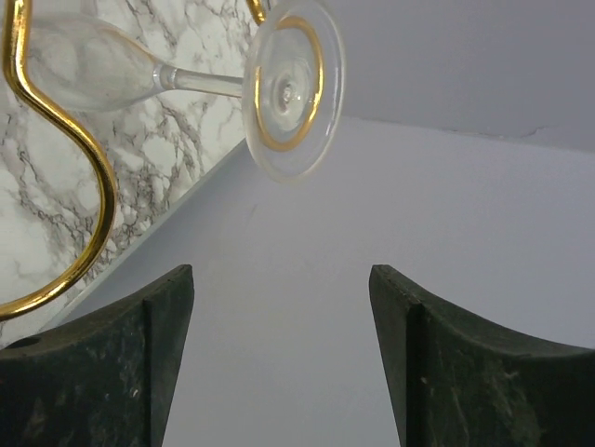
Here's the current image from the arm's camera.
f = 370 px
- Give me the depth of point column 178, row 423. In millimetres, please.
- That's 349 millimeters.
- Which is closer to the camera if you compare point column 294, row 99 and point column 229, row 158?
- Point column 294, row 99, I think.
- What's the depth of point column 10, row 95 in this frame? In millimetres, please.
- Depth: 312 millimeters.
